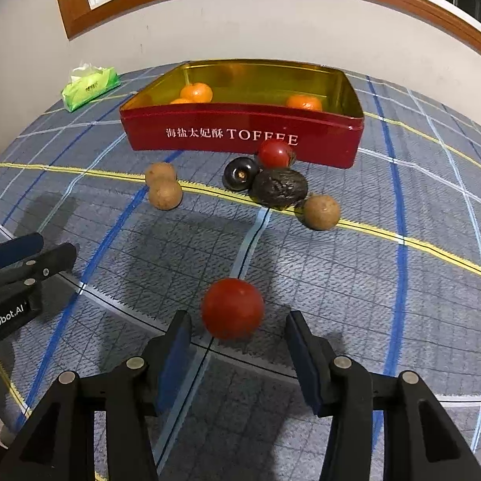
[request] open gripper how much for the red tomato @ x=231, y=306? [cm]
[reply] 3.0
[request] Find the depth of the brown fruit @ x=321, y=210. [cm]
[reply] 14.4
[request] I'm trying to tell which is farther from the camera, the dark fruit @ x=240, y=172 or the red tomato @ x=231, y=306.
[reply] dark fruit
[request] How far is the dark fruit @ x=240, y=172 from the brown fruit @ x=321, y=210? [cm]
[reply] 6.5
